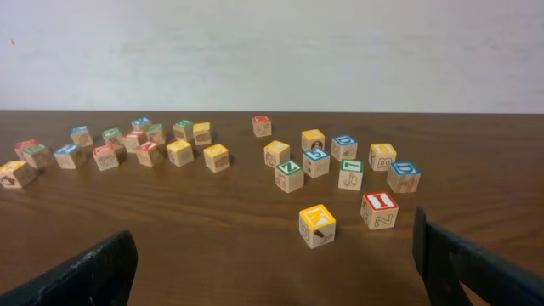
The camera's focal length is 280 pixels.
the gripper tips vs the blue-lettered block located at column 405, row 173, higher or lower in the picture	lower
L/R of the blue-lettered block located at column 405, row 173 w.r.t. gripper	right
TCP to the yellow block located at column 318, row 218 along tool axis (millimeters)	170
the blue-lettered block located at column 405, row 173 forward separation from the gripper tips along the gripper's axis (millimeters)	243
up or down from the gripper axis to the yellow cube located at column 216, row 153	down
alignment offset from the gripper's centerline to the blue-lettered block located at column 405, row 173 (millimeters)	175 to the right; 103 down
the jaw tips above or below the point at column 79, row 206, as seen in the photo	below
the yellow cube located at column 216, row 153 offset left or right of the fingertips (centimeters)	8.3 to the left
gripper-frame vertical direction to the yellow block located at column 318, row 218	down
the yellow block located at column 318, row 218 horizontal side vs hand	right
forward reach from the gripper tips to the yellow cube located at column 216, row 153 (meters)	0.311
